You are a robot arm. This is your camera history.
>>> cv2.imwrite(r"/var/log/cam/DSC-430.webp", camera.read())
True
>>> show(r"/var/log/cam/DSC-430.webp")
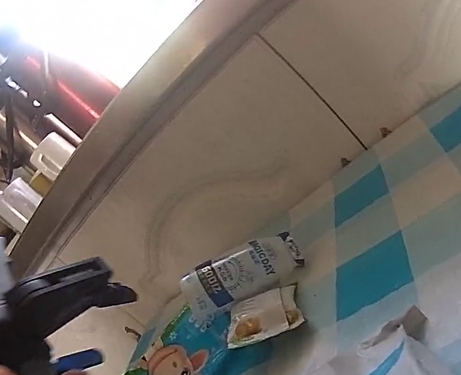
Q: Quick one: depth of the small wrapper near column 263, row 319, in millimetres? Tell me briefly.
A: Somewhere near 270 mm.
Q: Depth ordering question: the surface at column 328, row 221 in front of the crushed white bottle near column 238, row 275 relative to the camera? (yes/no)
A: No
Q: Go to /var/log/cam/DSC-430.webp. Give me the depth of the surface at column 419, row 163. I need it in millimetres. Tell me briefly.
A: Close to 310 mm.
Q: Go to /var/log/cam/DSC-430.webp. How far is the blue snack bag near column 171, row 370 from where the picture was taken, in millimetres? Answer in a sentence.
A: The camera is 312 mm from the blue snack bag near column 171, row 370.
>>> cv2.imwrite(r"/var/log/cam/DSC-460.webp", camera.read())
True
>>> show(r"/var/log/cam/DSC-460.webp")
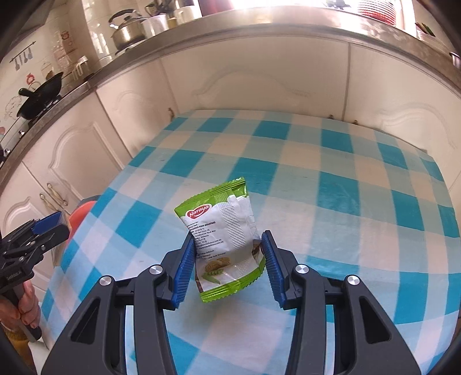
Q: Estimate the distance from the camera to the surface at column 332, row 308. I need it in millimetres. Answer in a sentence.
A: The camera is 107 mm from the surface at column 332, row 308.
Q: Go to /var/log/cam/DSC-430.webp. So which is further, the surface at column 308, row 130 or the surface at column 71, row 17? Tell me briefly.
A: The surface at column 71, row 17, by depth.
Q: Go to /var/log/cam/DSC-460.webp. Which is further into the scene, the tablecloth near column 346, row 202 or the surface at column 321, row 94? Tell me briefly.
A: the surface at column 321, row 94
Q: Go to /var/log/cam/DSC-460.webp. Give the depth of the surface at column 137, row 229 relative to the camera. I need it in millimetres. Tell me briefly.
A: About 192 mm from the camera.
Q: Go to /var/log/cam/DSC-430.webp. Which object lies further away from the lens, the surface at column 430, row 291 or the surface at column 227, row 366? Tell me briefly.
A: I'd go with the surface at column 227, row 366.
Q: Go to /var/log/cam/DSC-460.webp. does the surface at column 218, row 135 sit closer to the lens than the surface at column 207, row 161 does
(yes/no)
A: No
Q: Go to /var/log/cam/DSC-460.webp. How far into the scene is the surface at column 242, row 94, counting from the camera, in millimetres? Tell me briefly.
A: Depth: 332 mm.
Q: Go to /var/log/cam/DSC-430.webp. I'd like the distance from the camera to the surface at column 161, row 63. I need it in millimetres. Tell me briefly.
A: Roughly 390 mm from the viewpoint.
